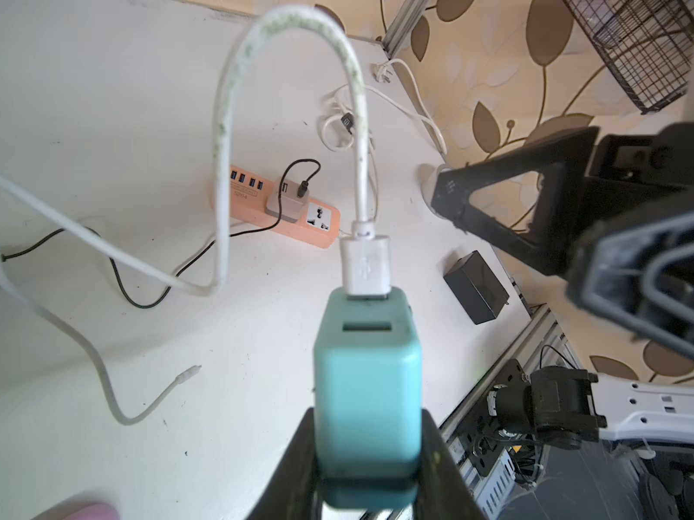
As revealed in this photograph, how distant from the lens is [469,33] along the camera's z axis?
0.608m

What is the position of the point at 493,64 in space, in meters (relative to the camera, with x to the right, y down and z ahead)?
(0.310, -0.386, 0.588)

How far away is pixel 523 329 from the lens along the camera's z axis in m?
0.566

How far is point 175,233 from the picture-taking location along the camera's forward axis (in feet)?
1.102

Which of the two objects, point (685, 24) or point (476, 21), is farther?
point (476, 21)

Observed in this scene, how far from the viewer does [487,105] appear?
621 mm

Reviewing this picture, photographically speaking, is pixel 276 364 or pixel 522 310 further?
pixel 522 310

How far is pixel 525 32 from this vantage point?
1.743 ft

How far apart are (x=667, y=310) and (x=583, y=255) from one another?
0.075 feet

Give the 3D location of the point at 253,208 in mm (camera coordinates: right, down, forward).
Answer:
(-110, -58, 357)

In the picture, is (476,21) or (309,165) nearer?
(309,165)

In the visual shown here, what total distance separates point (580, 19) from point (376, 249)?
56.1 cm

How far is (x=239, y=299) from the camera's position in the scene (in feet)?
1.117

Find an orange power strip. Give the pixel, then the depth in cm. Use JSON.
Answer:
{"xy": [249, 201], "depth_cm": 35.7}

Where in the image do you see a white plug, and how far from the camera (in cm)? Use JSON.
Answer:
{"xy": [365, 265], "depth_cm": 9.0}

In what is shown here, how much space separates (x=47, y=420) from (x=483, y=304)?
0.519 m

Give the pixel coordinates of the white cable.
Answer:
[361,148]

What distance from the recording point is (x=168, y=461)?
265 millimetres

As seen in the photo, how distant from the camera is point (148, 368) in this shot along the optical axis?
11.12 inches

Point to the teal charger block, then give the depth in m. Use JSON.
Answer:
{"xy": [368, 382], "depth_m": 0.071}

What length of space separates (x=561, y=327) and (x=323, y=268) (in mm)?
583
